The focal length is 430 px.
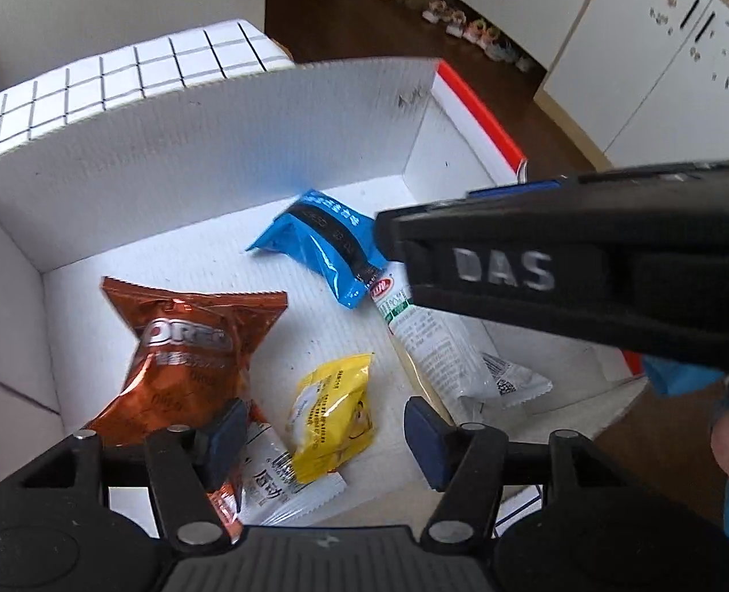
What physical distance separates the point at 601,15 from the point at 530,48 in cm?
41.5

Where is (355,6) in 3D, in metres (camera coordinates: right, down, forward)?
(-0.015, -1.462, 1.803)

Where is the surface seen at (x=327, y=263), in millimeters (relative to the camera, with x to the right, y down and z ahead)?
(-19, -17, 222)

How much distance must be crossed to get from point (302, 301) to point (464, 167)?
0.403ft

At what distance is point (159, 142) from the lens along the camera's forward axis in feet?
0.624

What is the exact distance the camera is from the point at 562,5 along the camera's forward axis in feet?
4.156

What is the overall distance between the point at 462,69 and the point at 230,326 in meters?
1.881

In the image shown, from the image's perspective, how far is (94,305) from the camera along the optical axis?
0.721 feet

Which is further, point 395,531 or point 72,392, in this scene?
point 72,392

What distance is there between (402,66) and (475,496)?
0.221 meters

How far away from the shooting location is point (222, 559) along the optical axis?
2.01 inches

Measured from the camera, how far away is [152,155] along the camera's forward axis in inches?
7.68

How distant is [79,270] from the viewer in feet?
0.741

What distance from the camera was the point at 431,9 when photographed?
1786mm

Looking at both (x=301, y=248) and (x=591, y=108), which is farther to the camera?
(x=591, y=108)

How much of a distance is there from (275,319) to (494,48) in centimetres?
203.6

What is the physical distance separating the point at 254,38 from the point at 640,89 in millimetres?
1460

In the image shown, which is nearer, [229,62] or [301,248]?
[301,248]

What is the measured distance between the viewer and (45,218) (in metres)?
0.185

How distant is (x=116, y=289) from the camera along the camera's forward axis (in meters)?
0.161

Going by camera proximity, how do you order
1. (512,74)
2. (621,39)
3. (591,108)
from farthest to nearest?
(512,74) > (591,108) > (621,39)

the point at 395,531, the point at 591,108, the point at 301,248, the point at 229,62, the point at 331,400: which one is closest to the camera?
the point at 395,531

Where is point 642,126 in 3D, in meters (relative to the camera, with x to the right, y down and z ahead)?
(1.035, -0.620, 1.239)
